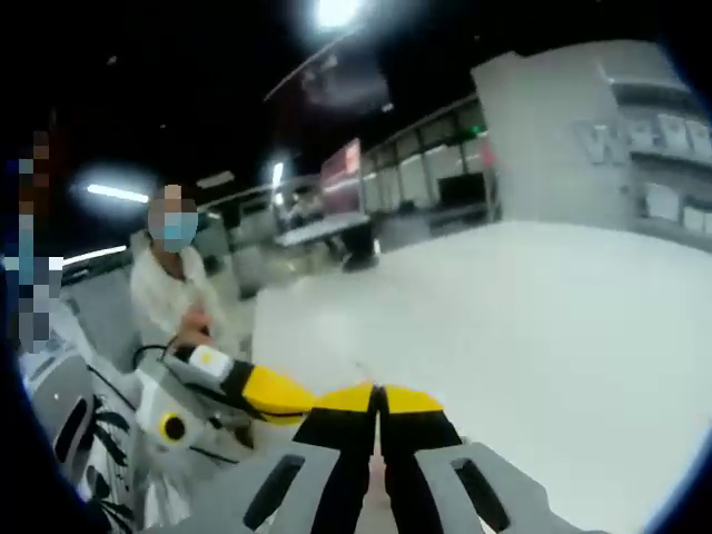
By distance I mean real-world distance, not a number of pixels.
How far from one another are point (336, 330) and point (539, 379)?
0.283 metres

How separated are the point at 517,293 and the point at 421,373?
232 mm

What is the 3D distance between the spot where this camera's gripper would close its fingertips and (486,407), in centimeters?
10.7

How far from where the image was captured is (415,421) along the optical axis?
0.077 m

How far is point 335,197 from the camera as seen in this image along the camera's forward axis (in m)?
0.770

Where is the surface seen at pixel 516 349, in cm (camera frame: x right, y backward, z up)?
(16.0, -21.6, -8.1)

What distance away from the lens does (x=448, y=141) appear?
11.607ft

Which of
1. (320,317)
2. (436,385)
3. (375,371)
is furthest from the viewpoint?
(320,317)

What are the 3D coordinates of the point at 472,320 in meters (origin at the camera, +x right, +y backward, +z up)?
(0.138, -0.298, -0.061)

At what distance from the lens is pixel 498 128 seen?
2.369 metres

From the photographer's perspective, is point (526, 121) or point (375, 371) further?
point (526, 121)

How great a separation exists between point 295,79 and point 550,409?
103.9 centimetres

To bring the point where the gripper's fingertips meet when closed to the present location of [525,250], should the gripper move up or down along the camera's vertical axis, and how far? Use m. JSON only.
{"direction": "up", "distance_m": 0.122}

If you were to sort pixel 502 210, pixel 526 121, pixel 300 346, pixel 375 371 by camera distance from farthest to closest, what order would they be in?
pixel 502 210, pixel 526 121, pixel 300 346, pixel 375 371

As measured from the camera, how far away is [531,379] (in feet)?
0.553

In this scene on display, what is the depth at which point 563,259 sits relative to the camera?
1.345ft

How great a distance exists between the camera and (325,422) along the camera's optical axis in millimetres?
76

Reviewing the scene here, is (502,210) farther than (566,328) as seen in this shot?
Yes

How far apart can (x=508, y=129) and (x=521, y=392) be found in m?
3.349

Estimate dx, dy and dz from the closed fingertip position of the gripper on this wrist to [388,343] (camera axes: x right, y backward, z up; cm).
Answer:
(1.2, -16.7, -3.1)

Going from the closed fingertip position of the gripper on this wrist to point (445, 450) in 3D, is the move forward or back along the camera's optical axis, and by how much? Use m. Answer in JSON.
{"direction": "back", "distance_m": 0.070}

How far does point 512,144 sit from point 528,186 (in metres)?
0.599

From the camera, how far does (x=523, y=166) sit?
7.634 feet

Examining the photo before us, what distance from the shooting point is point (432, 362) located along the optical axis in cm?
24.0

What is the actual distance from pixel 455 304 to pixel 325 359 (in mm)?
215

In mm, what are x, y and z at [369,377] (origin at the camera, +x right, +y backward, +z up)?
(-1, -236, -108)

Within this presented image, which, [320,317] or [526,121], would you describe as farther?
[526,121]
